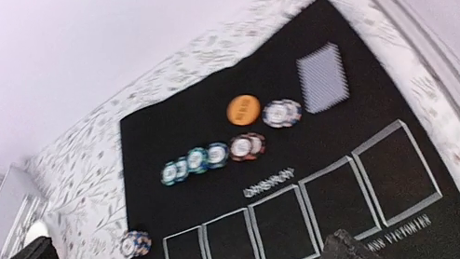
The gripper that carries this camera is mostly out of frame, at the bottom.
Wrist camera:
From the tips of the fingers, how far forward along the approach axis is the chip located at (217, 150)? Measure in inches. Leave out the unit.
13.0
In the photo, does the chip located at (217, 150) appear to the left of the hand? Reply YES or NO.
NO
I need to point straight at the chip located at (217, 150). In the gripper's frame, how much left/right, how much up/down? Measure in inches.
1.8 right, 7.6 down
